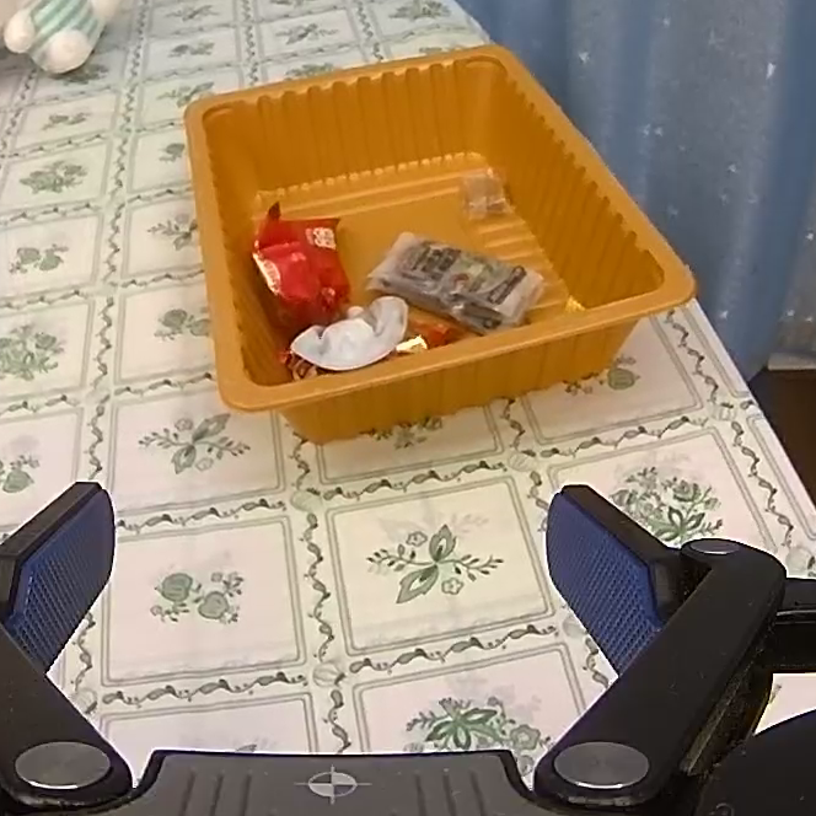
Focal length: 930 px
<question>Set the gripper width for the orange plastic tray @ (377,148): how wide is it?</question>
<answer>About 21.0 centimeters across.</answer>
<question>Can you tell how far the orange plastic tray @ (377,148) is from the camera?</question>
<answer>58.6 centimeters from the camera.</answer>
